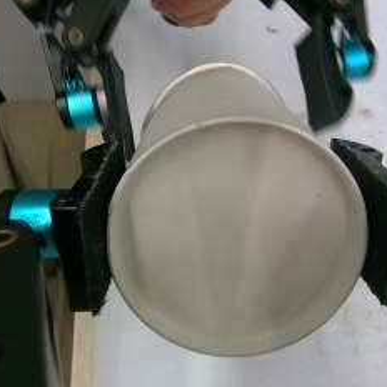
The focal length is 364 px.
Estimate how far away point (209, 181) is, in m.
0.078
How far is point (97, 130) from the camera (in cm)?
28.9
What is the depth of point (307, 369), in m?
0.218
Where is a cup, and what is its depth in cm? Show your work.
Location: (237, 237)
Opposite edges: (133, 309), (316, 138)
Span in the image = √((316 - 133)² + (309 - 138)²) = 250 px
Real span ≈ 5.8 cm
Depth = focal length × real span / span in the image = 364 × 5.8 / 250 = 8.4 cm
